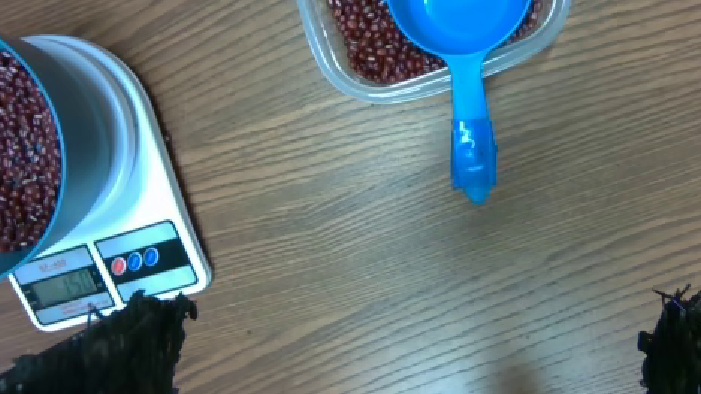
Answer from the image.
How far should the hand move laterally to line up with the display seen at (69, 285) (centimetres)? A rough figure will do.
Left by 28 cm
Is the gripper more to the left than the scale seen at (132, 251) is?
No
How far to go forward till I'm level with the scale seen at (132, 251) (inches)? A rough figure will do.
9 in
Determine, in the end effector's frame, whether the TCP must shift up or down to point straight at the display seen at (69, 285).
Down
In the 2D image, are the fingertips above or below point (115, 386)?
Above
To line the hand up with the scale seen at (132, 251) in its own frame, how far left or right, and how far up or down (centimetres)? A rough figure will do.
Left by 23 cm, then down by 16 cm
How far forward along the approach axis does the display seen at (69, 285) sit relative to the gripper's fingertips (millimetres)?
226 mm
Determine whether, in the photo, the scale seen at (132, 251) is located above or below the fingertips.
Above
